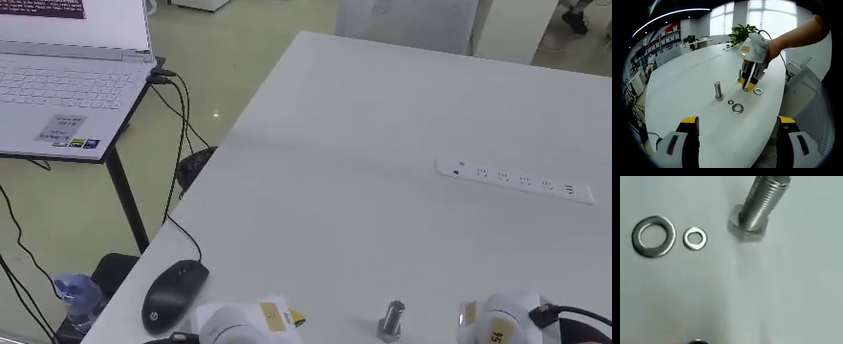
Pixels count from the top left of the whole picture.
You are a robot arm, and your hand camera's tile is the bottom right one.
Q1. Can you estimate how far the large bolt at (761, 200) is from pixel (673, 197)?
Options: 8.3 cm | 27.1 cm | 15.0 cm | 4.6 cm
A1. 8.3 cm

Q2. Can you estimate how far the smooth white table at (821, 301) is from pixel (670, 215)?
Options: 15.3 cm | 8.7 cm
A2. 15.3 cm

Q3. Can you estimate how far the broader large washer at (654, 237) is from pixel (675, 237)?
Options: 2.9 cm | 1.6 cm
A3. 1.6 cm

Q4. Can you estimate how far pixel (824, 203) is from pixel (626, 304)?
Options: 10.9 cm | 15.7 cm | 22.6 cm | 7.6 cm
A4. 22.6 cm

Q5. Can you estimate how far pixel (727, 296) is from pixel (715, 239)?
Options: 9.1 cm | 4.6 cm
A5. 4.6 cm

Q6. Estimate how far from the lens pixel (626, 304) is.
Options: 6.5 cm | 3.7 cm | 11.5 cm | 20.5 cm
A6. 11.5 cm

Q7. The smooth white table at (821, 301) is less than 6 cm from camera, true?
Options: Yes | No
A7. No

